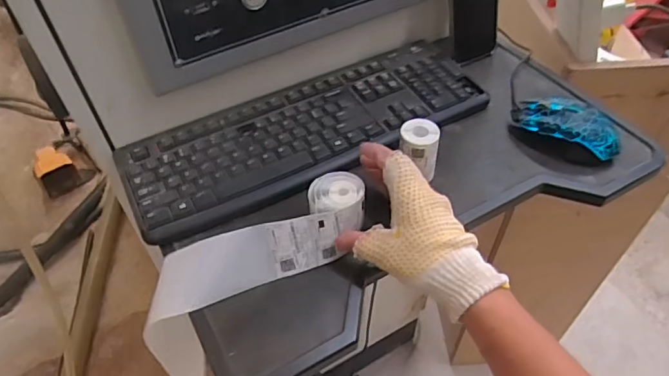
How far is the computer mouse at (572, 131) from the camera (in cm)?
58.1
